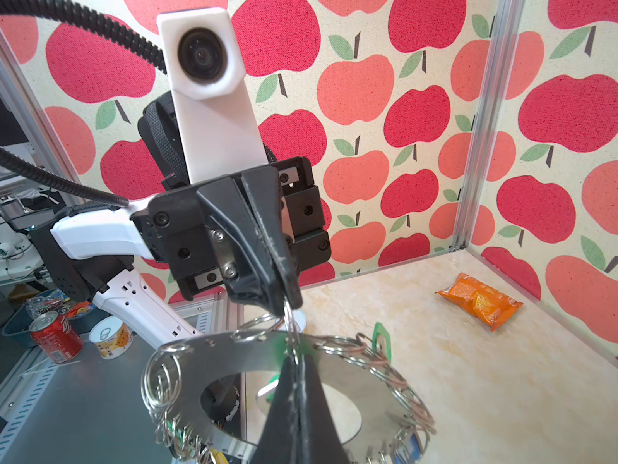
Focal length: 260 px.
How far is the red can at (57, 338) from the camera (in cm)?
60.3
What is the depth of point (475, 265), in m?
0.757
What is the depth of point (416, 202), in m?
0.783
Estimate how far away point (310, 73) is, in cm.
57.1
